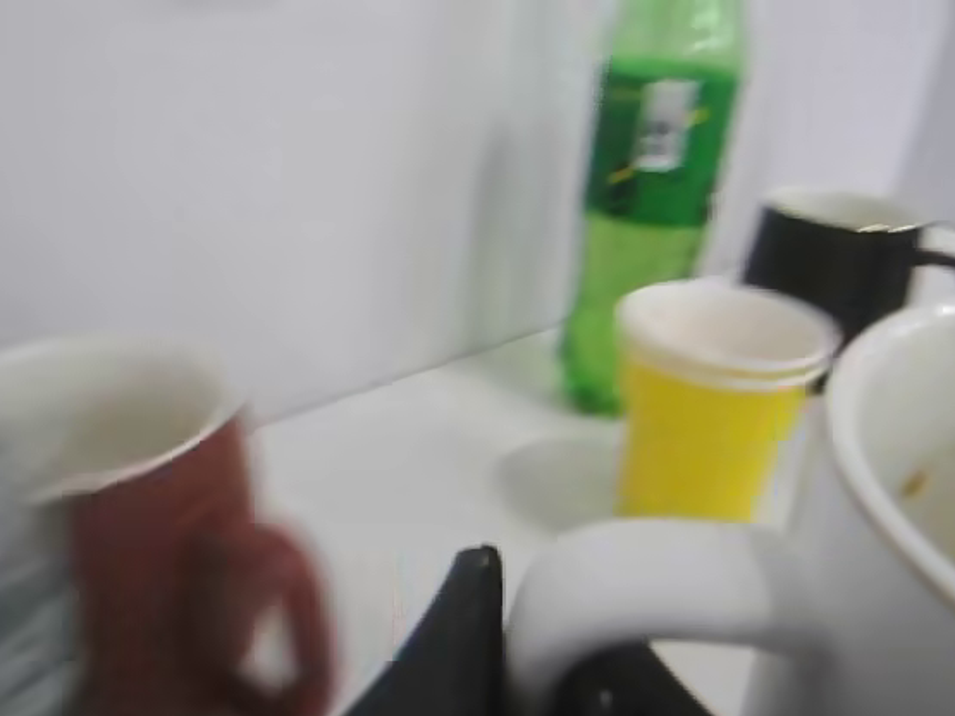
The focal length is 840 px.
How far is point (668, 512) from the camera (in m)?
0.294
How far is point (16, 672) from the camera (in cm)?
12.5
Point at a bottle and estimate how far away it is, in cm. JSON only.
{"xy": [677, 55], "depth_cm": 32.3}
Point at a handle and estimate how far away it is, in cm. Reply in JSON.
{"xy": [252, 568], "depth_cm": 19.8}
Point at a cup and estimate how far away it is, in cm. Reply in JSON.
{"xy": [721, 360], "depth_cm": 25.8}
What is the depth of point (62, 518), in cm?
17.8
